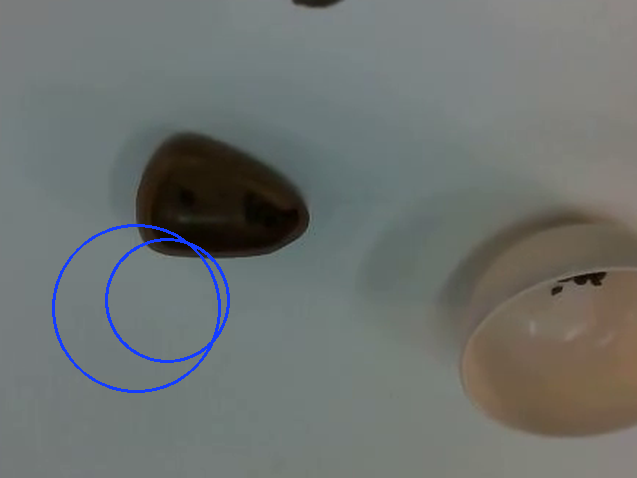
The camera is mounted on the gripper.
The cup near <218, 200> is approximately 63 mm in width.
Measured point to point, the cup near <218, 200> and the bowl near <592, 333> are 252 mm apart.
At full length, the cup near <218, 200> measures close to 90 mm.
